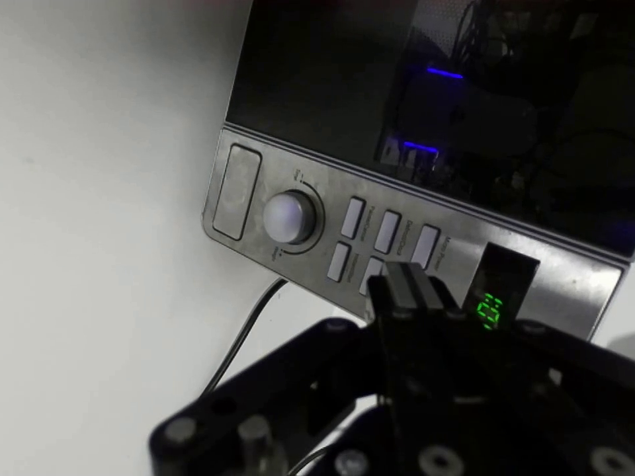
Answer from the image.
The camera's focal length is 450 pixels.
depth of the point at x=44, y=266
Give it in m. Return JSON.
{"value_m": 0.246}
distance from the point at x=309, y=319 to the green-lit display at x=501, y=277? Give it in m. Return JSON.
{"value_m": 0.359}
For my depth test, please say which of the green-lit display at x=501, y=277 and the round knob at x=290, y=218 is the farther object. Return JSON.
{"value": "round knob"}
Would the point at x=403, y=209 be farther from the viewpoint than the point at x=560, y=124? Return JSON.
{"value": true}
